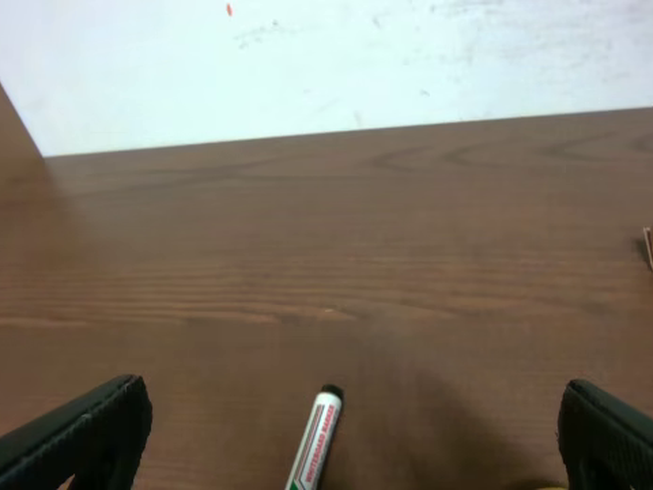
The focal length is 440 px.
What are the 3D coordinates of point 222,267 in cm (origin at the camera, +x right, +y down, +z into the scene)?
(-9.3, 2.0, 40.5)

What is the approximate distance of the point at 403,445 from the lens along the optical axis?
9.63 inches

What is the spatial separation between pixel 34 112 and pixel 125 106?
14.2cm

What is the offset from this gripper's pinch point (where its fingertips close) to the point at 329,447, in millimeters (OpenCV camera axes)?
(-2, 81, 156)

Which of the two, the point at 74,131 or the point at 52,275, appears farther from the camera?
the point at 74,131

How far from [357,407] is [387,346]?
0.050 metres

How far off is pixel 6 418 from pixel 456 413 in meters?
0.297

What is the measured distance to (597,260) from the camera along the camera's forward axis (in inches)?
13.17

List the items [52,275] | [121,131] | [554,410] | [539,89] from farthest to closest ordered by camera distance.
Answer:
[121,131] > [539,89] > [52,275] > [554,410]

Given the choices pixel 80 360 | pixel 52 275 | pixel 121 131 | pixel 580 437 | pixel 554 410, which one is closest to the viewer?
pixel 580 437

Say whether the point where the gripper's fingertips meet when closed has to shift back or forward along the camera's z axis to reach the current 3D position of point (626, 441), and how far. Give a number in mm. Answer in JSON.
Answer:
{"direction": "back", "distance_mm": 26}

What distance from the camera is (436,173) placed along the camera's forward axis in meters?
0.479

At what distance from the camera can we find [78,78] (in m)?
0.613

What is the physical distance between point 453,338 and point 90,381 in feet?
0.847

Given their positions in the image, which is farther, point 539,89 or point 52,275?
point 539,89

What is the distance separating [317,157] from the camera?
21.93 inches

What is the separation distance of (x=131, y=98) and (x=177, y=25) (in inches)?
5.07

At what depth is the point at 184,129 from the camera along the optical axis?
0.638 m

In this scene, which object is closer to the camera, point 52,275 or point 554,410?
point 554,410

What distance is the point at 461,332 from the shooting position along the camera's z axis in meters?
0.302

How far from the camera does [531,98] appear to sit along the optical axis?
21.38 inches

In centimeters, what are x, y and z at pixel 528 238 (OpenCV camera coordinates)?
(17.3, -0.5, 36.9)

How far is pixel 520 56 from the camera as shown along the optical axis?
51.5 cm

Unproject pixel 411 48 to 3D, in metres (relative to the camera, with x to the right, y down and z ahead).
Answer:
(0.103, -0.237, 0.527)

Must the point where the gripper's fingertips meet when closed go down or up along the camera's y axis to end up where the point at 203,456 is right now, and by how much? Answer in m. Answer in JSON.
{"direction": "down", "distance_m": 0.090}

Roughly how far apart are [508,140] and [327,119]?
0.770ft

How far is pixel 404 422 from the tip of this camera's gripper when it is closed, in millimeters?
180
